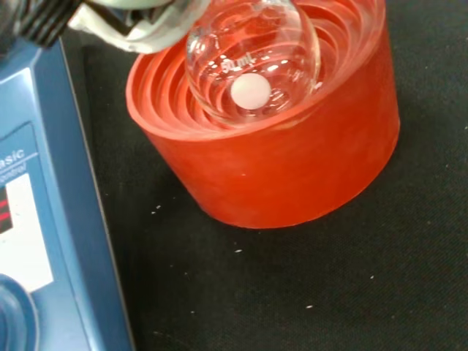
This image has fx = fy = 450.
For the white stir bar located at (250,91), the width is 1.3 cm.
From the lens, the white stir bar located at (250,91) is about 14.6 cm away.
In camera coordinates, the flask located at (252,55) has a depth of 14.7 cm.
